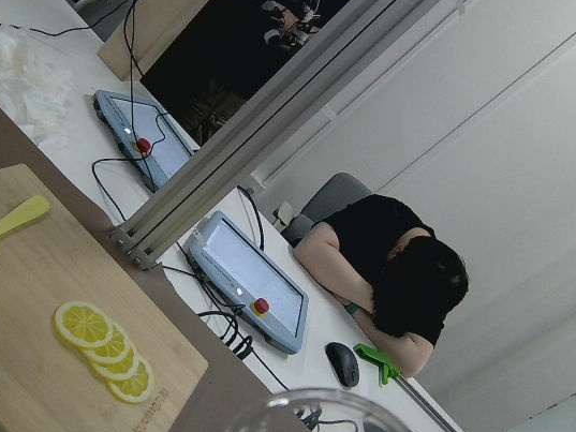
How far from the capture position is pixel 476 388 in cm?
231.9

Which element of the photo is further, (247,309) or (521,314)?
(521,314)

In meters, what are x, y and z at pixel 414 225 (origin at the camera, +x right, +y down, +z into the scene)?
(0.365, 0.028, 1.449)

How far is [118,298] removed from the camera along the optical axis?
55.1cm

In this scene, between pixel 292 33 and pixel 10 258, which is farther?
pixel 292 33

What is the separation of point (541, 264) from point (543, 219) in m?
0.232

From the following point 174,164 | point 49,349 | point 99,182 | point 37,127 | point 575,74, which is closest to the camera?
point 49,349

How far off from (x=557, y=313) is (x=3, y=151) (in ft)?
7.747

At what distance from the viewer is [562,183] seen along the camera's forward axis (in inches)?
92.43

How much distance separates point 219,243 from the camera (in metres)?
1.004

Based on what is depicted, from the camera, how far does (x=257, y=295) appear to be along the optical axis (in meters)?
0.991

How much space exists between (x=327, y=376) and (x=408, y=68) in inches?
66.49

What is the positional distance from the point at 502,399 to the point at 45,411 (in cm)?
221.1

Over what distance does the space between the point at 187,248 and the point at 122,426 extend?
518 millimetres

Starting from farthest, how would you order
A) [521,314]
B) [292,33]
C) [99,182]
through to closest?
[521,314]
[292,33]
[99,182]

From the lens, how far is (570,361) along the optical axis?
2.107 meters

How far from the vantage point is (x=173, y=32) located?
1199mm

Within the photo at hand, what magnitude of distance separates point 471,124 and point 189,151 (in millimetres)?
1613

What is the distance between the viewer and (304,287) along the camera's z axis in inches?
49.05

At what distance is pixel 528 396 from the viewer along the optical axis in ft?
6.990

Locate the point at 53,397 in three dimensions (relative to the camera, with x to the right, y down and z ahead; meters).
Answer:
(-0.201, 0.155, 0.418)

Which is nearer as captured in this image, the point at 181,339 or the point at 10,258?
the point at 10,258

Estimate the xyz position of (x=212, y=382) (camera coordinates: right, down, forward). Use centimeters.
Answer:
(-9.2, 20.4, 60.7)
